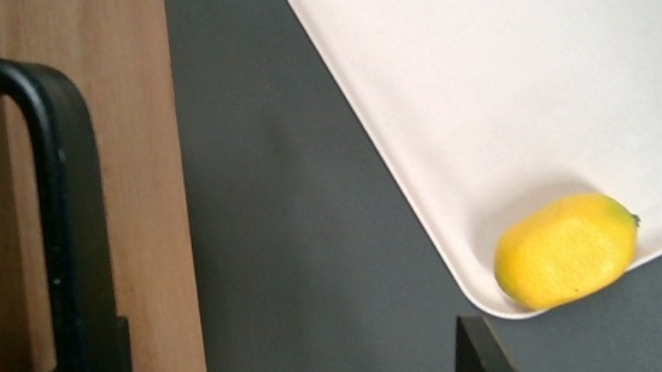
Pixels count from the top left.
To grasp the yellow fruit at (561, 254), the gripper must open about 51 mm.
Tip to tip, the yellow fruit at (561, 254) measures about 81 mm.
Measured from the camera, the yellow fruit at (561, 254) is 295 mm away.
